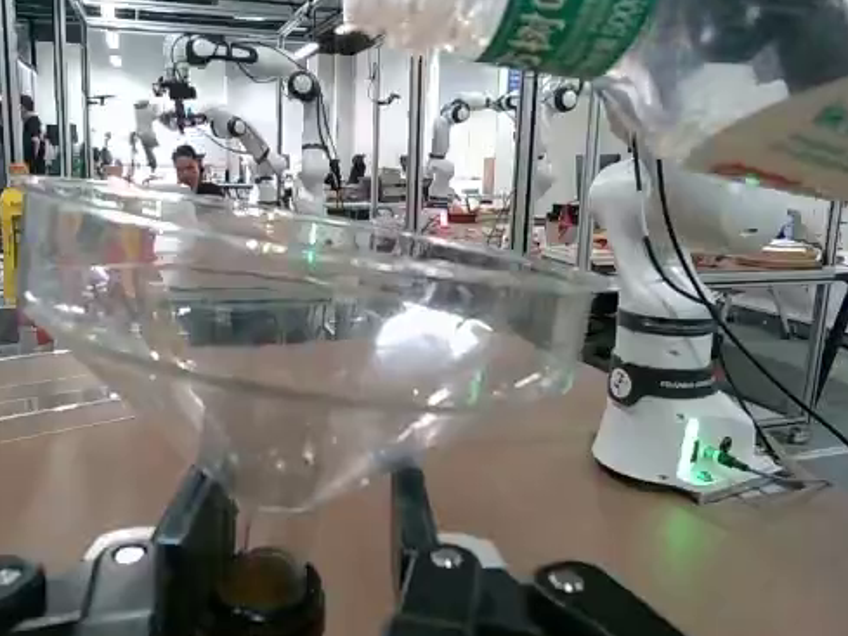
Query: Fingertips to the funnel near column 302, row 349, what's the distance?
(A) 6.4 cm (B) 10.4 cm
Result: (A) 6.4 cm
